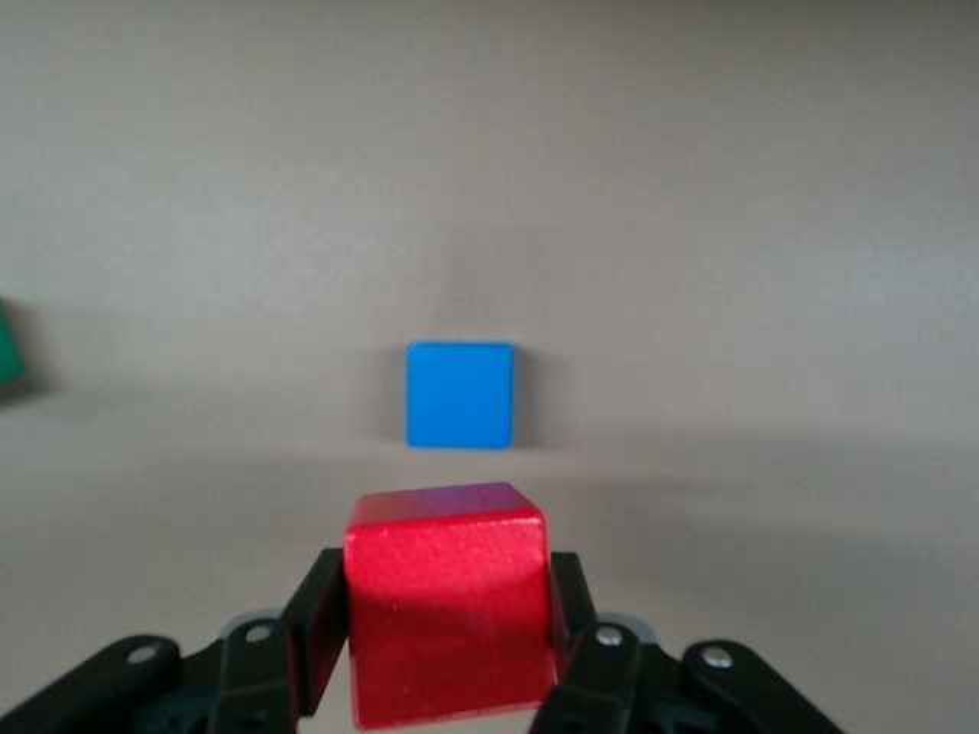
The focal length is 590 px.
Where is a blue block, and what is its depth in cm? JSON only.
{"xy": [458, 396], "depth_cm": 25.8}
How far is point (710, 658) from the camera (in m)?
0.105
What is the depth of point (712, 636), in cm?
32.3
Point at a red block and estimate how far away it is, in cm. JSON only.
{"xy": [447, 620], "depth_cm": 14.7}
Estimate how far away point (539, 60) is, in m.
0.310
